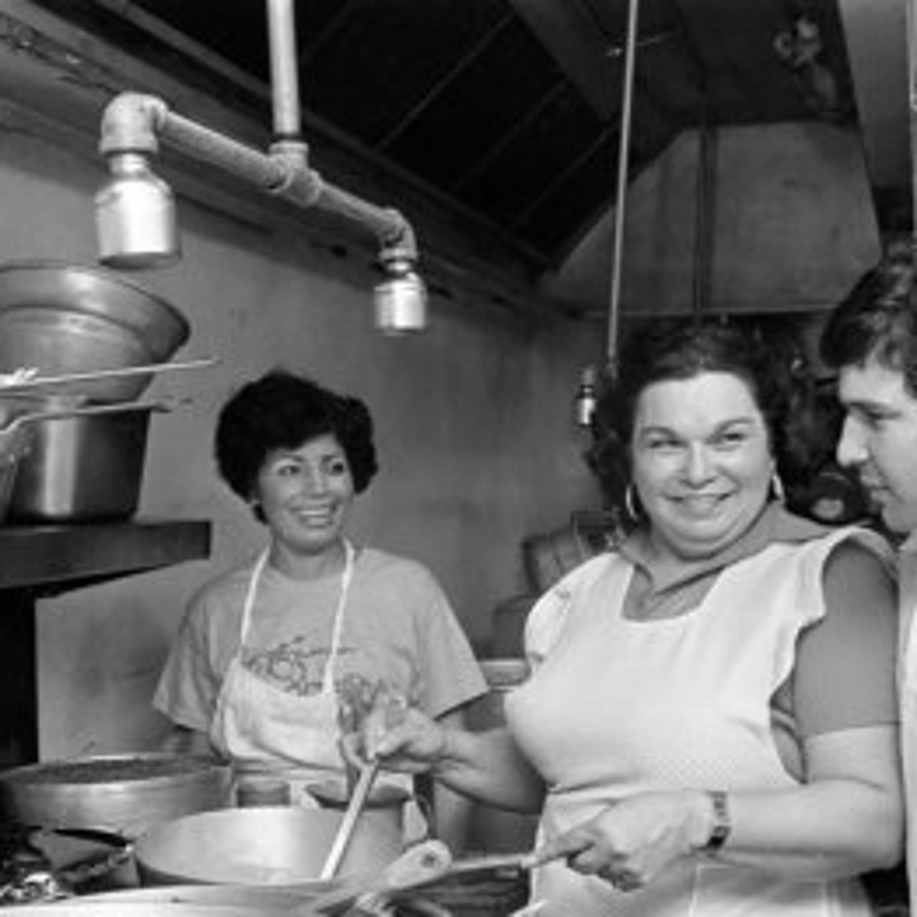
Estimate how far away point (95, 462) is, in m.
2.031
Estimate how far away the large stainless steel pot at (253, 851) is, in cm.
178.0
